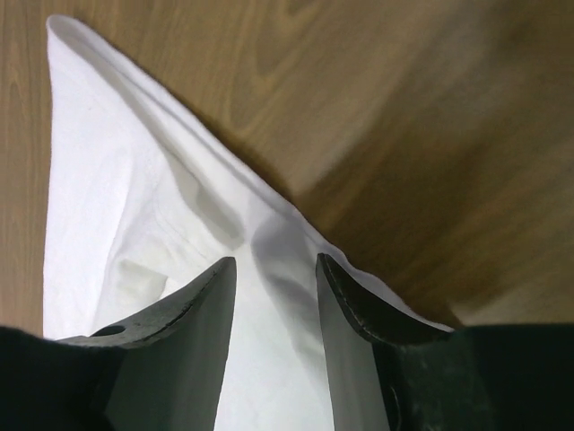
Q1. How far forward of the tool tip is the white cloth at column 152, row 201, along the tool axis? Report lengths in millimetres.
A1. ~45 millimetres

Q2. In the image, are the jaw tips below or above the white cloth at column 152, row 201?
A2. below

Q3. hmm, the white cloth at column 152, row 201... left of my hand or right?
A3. left

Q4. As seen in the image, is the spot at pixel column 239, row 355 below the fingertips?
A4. yes

